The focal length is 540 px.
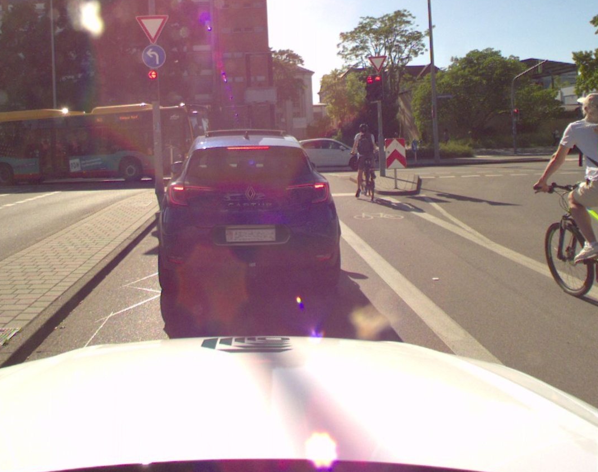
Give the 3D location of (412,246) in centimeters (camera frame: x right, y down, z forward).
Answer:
(147, 10, 760)

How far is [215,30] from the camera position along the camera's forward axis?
74.7 meters

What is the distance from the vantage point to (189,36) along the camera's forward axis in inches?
2062

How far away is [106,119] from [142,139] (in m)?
2.05

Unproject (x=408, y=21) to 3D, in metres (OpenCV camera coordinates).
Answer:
(13.03, -25.30, 63.15)

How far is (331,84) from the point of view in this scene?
252ft

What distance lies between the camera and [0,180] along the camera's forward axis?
22.0 m

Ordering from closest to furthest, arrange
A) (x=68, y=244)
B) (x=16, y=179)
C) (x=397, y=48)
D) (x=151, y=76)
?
(x=68, y=244) → (x=16, y=179) → (x=151, y=76) → (x=397, y=48)

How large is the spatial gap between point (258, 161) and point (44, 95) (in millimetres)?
48404

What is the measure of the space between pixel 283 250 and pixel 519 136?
47023 mm

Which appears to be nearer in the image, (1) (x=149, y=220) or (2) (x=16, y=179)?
(1) (x=149, y=220)

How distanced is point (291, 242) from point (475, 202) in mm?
7728

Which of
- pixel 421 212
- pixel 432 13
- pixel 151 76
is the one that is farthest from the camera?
pixel 151 76

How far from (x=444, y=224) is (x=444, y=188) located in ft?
18.3

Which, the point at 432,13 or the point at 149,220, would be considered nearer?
the point at 149,220

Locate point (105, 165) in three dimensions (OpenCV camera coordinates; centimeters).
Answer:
(-778, -270, 2077)

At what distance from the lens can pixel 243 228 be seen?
5112 mm

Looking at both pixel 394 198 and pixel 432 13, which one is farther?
pixel 432 13

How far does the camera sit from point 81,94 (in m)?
45.9

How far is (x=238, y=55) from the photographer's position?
7591cm

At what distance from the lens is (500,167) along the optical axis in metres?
21.0

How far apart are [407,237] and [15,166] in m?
19.1

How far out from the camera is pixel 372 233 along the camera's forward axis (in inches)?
335
